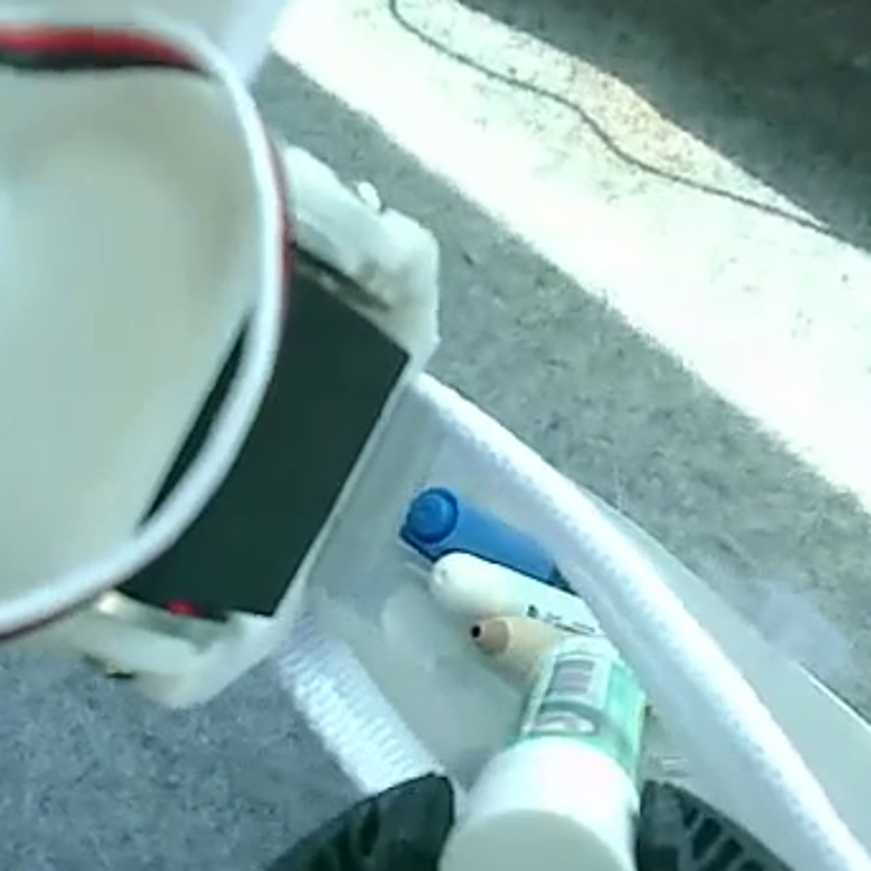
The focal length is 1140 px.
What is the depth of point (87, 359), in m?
0.088
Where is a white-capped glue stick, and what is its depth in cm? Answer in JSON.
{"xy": [537, 862], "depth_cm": 11.5}
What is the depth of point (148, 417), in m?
0.087
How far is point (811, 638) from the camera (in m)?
0.341
